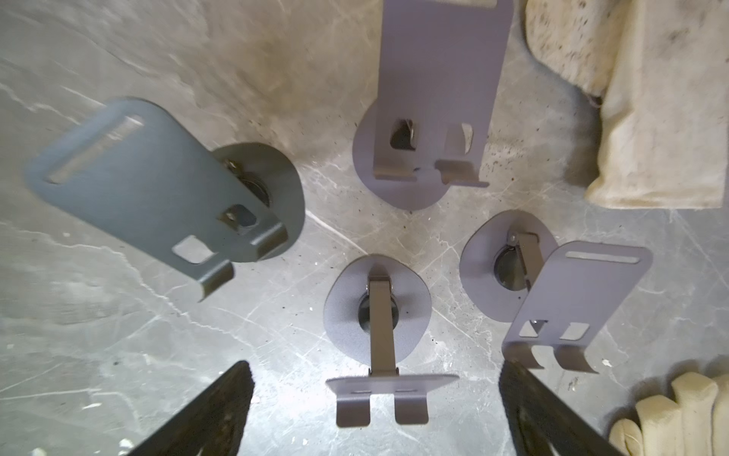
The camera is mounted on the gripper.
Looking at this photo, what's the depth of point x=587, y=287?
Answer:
0.149 meters
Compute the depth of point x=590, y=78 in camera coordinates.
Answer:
0.199 meters
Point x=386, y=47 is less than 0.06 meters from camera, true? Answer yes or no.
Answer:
No
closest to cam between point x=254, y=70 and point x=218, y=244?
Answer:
Point x=218, y=244
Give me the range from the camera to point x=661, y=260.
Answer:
0.226 meters
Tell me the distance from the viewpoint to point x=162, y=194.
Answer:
0.114 meters
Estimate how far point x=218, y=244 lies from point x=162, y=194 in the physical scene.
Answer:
0.036 meters
